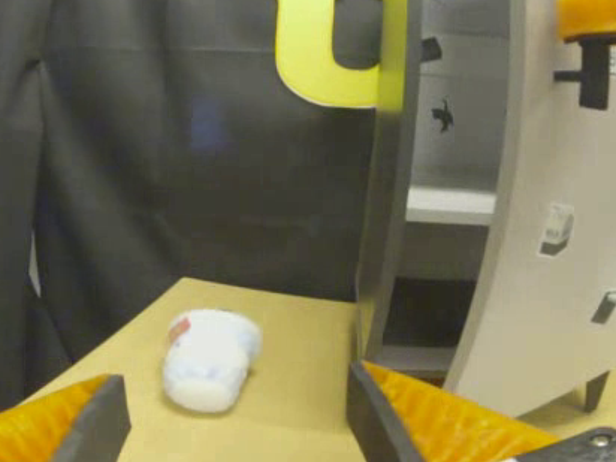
- depth reading for the surface at (139, 241): 49 inches
- less depth (the surface at (486, 214) vs the surface at (48, 193)): the surface at (486, 214)
- depth to the surface at (207, 145): 44 inches
- the surface at (236, 269) depth: 49 inches
- measured distance the surface at (236, 269) to the surface at (139, 241): 11 inches
- distance camera to the surface at (6, 118): 38 inches
